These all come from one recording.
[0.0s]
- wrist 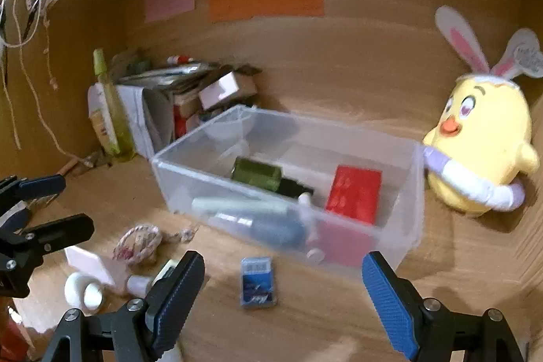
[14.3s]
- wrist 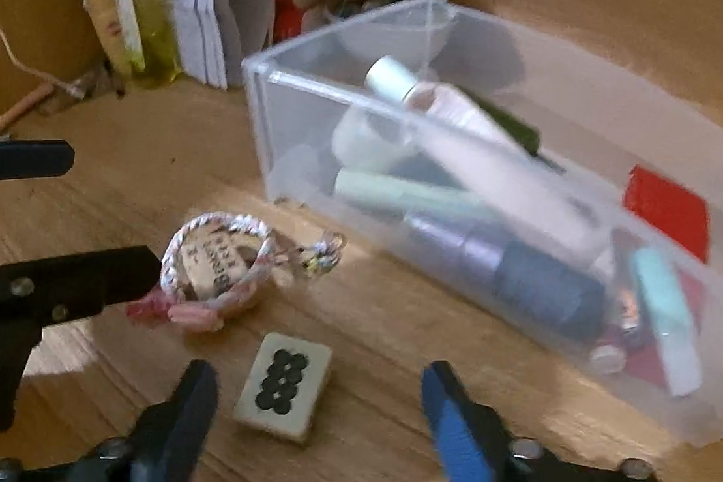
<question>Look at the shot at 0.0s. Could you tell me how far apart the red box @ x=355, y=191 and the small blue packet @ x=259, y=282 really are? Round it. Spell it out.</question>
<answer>Fourteen centimetres</answer>
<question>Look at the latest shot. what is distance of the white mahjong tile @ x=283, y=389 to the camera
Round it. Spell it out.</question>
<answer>Thirteen centimetres</answer>
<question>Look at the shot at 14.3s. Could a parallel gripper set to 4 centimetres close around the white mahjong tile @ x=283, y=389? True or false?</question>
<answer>True</answer>
